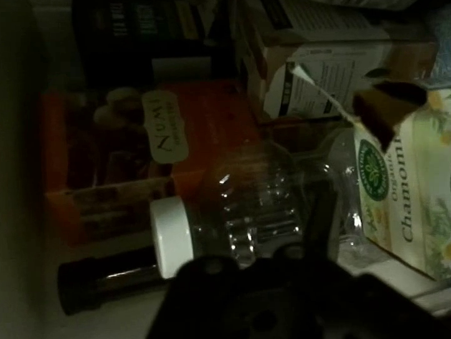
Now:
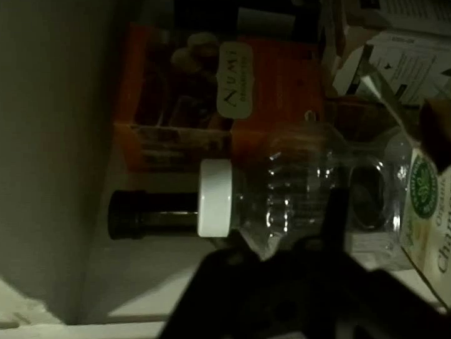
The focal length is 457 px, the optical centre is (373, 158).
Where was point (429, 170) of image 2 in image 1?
[374, 154]
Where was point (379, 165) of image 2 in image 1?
[326, 168]
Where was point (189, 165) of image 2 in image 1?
[134, 223]
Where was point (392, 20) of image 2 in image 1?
[307, 35]
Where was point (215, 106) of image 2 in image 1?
[150, 155]
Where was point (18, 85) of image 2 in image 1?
out of view
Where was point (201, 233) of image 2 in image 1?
[165, 272]
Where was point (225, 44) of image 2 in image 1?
[146, 94]
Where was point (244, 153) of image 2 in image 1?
[190, 194]
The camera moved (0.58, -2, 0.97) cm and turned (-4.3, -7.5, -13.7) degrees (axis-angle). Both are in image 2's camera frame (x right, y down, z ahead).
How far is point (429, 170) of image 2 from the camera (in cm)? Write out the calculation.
Same point in image 1: (374, 154)
Lens distortion: small
With the camera's turn undone = (374, 154) rotated by (4.3, 7.5, 13.7) degrees = (439, 127)
Shift in y = 127 − 170 = -43 px
Pixels from centre = 127 − 158 = -31 px
Depth = (focal length × move down − pixels from centre × move ahead) / shift = (457 × (-2) − (-31) × 0.97) / (-43) = (-914 − (-30.07)) / (-43) = -883.93 / (-43) = 20.6 cm
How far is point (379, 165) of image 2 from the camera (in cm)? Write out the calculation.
Same point in image 1: (326, 168)
Lens distortion: small
With the camera's turn undone = (326, 168) rotated by (4.3, 7.5, 13.7) degrees = (388, 130)
Shift in y = 130 − 165 = -35 px
Pixels from centre = 130 − 158 = -28 px
Depth = (focal length × move down − pixels from centre × move ahead) / shift = (457 × (-2) − (-28) × 0.97) / (-35) = (-914 − (-27.16)) / (-35) = -886.84 / (-35) = 25.3 cm
